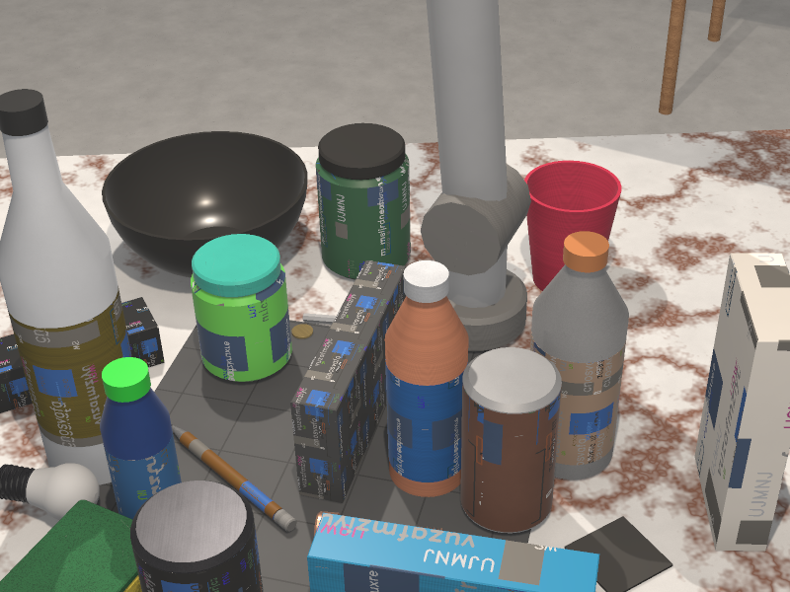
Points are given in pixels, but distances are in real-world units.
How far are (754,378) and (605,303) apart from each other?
0.382ft

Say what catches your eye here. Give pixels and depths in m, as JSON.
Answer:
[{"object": "cup", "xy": [558, 223], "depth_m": 1.039}, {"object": "pen", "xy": [236, 480], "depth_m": 0.909}]

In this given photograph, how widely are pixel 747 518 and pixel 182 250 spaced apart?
50.7cm

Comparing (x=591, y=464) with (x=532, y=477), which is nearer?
(x=532, y=477)

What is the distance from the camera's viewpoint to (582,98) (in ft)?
8.713

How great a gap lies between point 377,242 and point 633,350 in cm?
24.1

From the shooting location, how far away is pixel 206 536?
0.734 meters

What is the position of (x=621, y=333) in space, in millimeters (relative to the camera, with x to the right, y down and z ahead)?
(155, 25, 848)

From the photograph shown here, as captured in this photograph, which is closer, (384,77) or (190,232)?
(190,232)

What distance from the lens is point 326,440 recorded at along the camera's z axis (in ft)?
2.844

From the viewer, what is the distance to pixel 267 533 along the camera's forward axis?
2.890 ft

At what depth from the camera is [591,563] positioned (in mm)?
792

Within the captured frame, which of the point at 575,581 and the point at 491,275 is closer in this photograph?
the point at 575,581

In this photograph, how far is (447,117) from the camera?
3.054ft

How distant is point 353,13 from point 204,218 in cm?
193.1

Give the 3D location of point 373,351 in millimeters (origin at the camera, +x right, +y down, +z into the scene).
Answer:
(-16, 41, 920)

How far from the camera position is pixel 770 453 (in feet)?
2.636

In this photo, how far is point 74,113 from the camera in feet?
8.684
